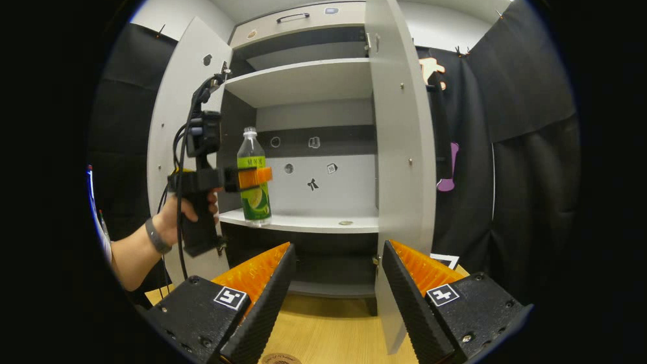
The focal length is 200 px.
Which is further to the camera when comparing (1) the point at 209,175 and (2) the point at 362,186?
(2) the point at 362,186

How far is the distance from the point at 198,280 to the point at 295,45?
73.1 centimetres

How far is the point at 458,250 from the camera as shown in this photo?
2.723 feet

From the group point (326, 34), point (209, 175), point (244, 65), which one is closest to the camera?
point (209, 175)

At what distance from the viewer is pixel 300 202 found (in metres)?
0.794

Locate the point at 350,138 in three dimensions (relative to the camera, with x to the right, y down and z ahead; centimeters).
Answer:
(10.0, -18.6, 72.7)

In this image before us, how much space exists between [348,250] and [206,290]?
696 millimetres

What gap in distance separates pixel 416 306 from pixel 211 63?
0.701 metres

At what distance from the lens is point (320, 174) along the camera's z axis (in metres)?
0.766

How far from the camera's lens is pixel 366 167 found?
28.51 inches

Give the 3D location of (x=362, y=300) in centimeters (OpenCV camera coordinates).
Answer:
(11.9, 43.8, 50.9)

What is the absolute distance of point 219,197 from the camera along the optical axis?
0.562 m

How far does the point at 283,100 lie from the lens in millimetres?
702

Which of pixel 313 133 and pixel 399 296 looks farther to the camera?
pixel 313 133

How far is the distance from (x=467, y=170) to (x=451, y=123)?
276 millimetres

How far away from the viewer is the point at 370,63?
0.407 metres

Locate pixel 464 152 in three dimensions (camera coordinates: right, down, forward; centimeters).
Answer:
(69.6, -16.3, 76.6)

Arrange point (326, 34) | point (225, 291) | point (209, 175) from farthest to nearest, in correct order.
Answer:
point (326, 34) > point (209, 175) > point (225, 291)

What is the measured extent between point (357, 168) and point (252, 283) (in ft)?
2.214

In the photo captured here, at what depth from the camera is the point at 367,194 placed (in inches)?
28.85

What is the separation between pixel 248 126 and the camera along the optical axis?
28.33 inches

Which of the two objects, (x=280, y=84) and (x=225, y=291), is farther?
(x=280, y=84)

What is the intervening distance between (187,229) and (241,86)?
54.2 centimetres
